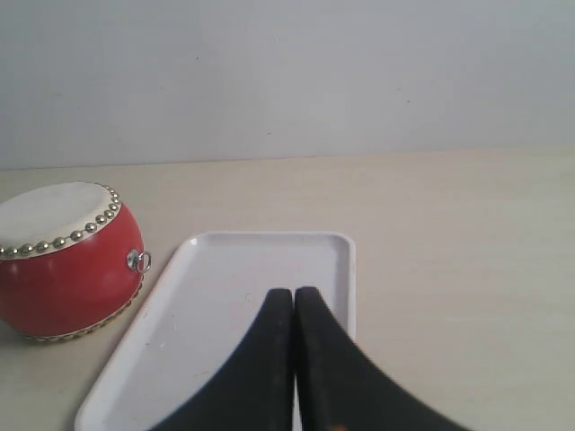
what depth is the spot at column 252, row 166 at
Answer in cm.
about 67.2 centimeters
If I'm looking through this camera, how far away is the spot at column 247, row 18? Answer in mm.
about 575 millimeters
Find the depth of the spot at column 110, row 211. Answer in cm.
about 38.1 centimeters
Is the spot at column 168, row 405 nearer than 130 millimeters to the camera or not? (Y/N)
N
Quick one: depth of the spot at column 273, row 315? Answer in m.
about 0.099 meters
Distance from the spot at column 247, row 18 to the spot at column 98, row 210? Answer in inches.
about 13.0 inches
